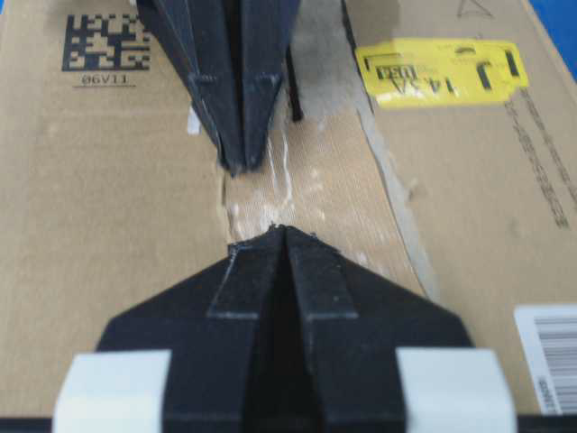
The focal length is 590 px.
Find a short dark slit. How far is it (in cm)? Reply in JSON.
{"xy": [295, 94], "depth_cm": 19.9}
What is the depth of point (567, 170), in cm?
19.4
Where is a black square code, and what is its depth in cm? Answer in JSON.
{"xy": [100, 43], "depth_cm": 21.2}
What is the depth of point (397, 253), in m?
0.171
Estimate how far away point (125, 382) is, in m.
0.080
